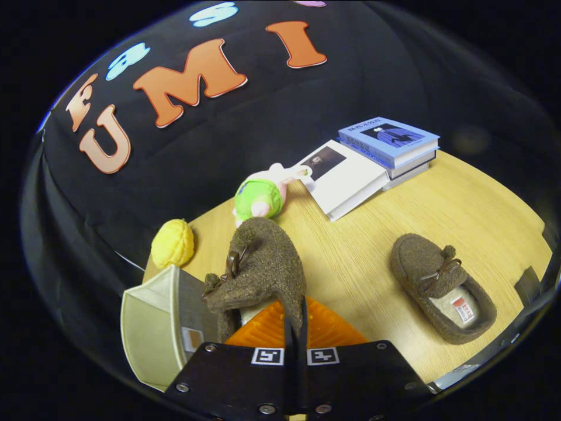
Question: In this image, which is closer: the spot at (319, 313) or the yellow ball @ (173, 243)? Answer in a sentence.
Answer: The spot at (319, 313) is nearer.

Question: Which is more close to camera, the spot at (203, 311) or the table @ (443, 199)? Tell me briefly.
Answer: Should be the spot at (203, 311).

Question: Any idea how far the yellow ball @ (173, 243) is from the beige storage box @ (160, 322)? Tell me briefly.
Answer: Roughly 25.5 centimetres.

